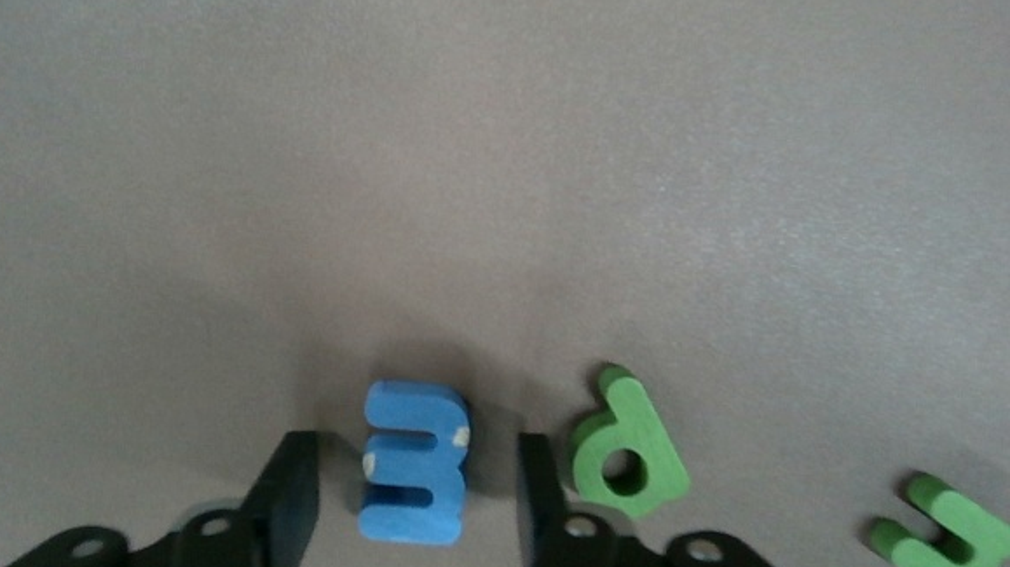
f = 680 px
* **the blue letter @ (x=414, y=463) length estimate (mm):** 37
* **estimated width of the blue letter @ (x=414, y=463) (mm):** 23
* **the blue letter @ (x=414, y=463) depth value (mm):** 151
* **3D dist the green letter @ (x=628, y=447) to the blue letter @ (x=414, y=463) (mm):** 48
